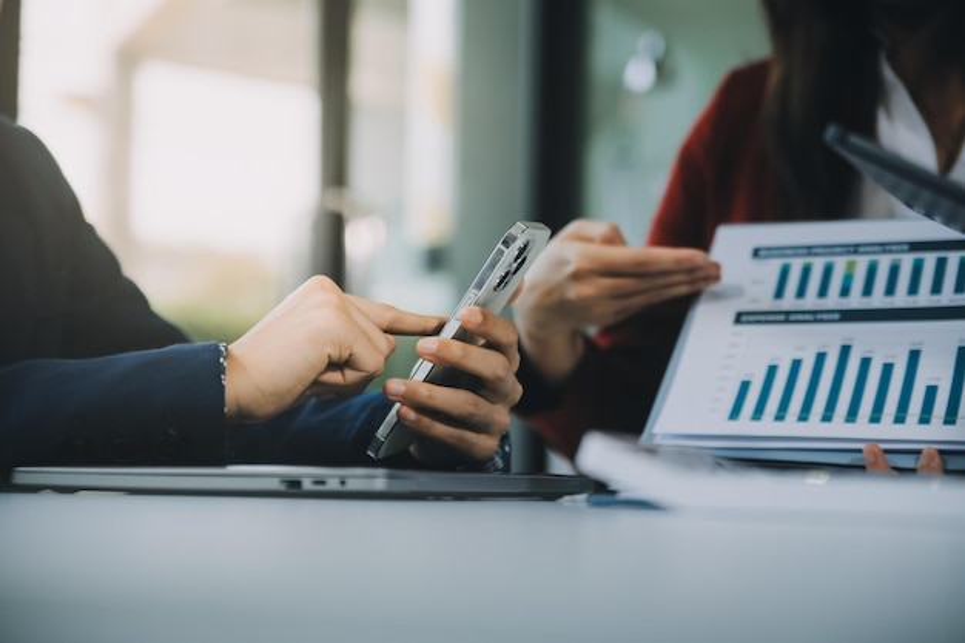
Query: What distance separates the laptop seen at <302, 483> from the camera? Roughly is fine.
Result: approximately 79 cm
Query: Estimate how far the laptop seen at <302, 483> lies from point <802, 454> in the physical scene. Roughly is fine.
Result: approximately 39 cm
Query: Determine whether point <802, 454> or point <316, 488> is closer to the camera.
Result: point <316, 488>
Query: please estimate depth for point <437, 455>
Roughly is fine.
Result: approximately 90 cm
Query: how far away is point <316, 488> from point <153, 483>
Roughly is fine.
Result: approximately 9 cm
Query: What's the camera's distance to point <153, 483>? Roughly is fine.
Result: approximately 79 cm
